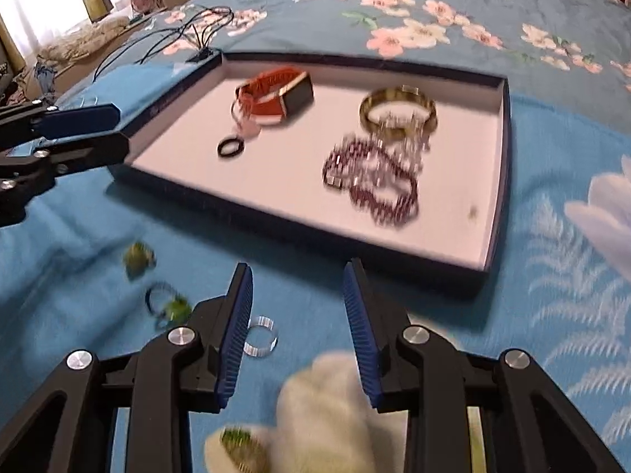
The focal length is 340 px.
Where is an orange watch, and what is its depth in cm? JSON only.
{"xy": [280, 92], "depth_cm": 27.4}
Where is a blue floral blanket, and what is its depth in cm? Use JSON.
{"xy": [491, 1], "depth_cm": 71.3}
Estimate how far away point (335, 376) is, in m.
0.138
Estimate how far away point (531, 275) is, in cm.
14.8
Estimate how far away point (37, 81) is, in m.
1.565
